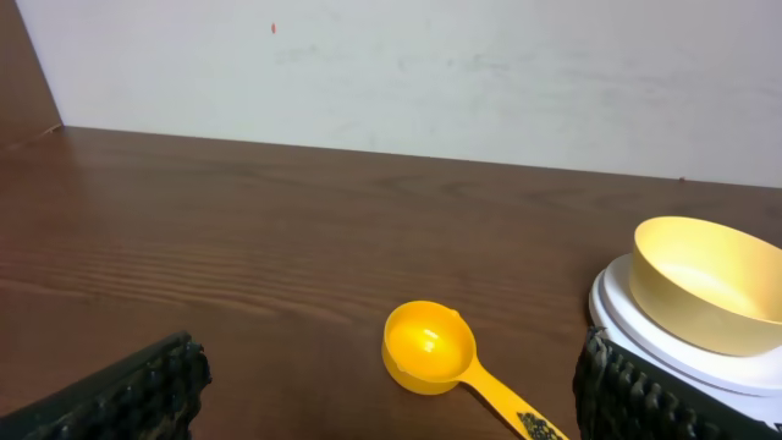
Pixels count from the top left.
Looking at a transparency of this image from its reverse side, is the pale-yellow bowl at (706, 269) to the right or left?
Left.
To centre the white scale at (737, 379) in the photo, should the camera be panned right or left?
Right.
